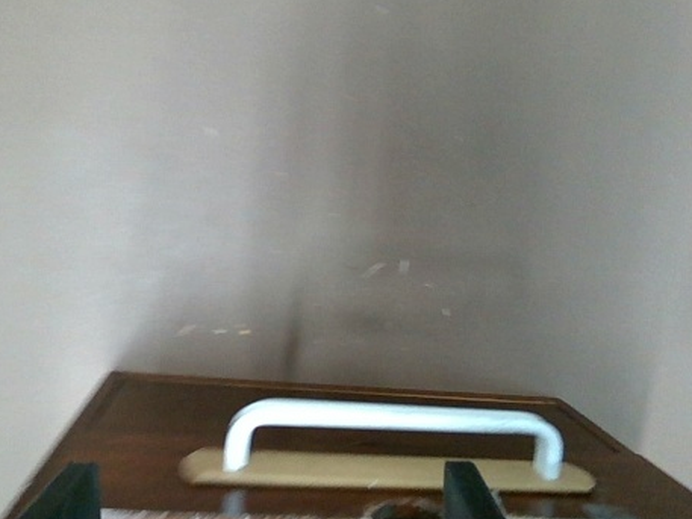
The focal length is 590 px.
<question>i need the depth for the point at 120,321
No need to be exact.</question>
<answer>408 millimeters</answer>
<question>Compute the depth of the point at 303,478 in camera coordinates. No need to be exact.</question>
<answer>263 millimeters</answer>
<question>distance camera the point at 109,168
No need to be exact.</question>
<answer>392 millimeters</answer>
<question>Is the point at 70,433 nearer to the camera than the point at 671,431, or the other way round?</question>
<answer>The point at 70,433</answer>
